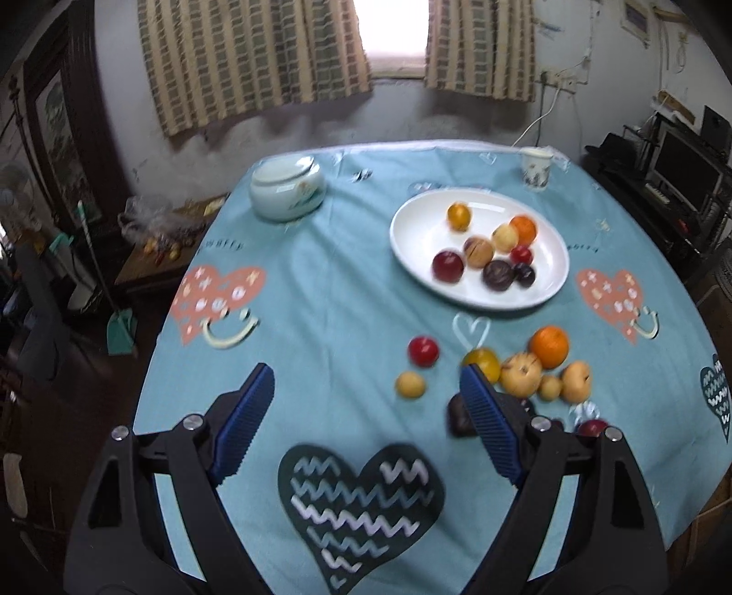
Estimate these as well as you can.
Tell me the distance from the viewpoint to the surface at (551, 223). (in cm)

40.8 cm

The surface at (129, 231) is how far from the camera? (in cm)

81.4 cm

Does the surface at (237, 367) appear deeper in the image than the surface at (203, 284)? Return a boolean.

false

